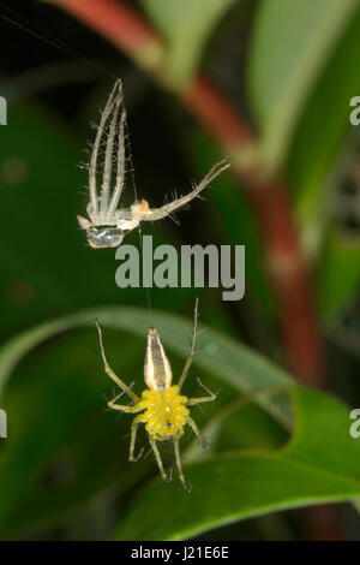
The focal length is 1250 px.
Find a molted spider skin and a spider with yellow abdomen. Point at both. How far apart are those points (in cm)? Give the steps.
Molted spider skin: pixel (115, 182), depth ≈ 10.8 cm
Spider with yellow abdomen: pixel (160, 400), depth ≈ 11.2 cm
Gap across the image ≈ 2.0 cm
Depth gap = 11.2 - 10.8 = 0.4 cm
Distance = sqrt(gap across the image^2 + depth gap^2) = sqrt(2.0^2 + 0.4^2) = 2.0 cm
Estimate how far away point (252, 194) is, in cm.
13.9
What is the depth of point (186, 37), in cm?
13.1
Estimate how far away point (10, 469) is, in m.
0.130
